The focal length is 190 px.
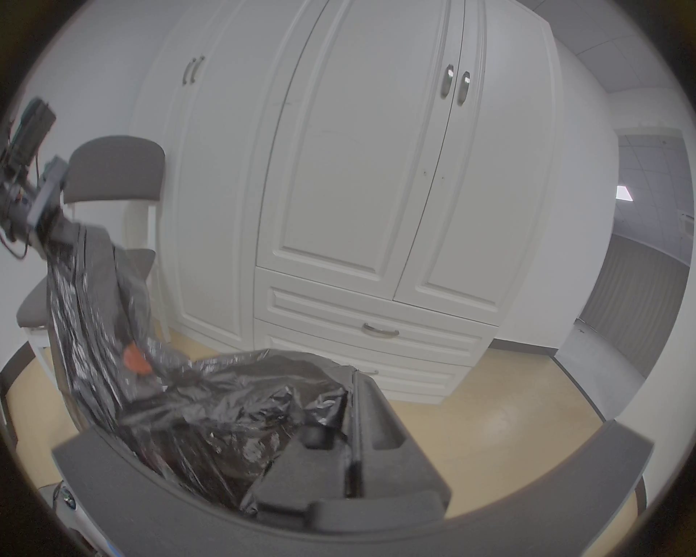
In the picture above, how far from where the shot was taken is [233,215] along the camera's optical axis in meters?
0.454

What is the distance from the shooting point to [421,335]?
21.21 inches

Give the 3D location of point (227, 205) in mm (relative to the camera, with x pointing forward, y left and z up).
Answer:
(445, 334, 201)

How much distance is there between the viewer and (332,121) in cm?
35.8

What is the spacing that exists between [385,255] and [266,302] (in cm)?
37.5

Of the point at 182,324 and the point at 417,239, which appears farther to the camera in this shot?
the point at 182,324

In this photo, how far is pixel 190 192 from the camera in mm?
434

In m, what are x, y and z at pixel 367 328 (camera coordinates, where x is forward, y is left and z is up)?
(0.524, -0.055, -0.141)

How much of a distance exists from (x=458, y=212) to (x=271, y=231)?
47.8 cm

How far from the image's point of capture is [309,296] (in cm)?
52.2

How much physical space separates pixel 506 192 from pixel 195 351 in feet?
3.968

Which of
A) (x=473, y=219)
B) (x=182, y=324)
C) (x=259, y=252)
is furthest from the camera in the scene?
(x=182, y=324)

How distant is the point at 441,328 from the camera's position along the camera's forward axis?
526 mm

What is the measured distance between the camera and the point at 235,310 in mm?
566

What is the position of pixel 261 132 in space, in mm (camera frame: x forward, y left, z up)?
(373, 219, 367)

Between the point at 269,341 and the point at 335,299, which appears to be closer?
the point at 335,299

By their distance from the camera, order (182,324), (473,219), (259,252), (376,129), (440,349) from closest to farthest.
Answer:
(376,129) → (473,219) → (259,252) → (440,349) → (182,324)

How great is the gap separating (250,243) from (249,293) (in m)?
0.157

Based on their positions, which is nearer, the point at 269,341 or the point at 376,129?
the point at 376,129

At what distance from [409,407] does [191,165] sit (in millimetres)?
1156

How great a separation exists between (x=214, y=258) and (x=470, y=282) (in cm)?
76.3

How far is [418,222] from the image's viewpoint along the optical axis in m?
0.430

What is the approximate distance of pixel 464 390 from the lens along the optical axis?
78.6cm
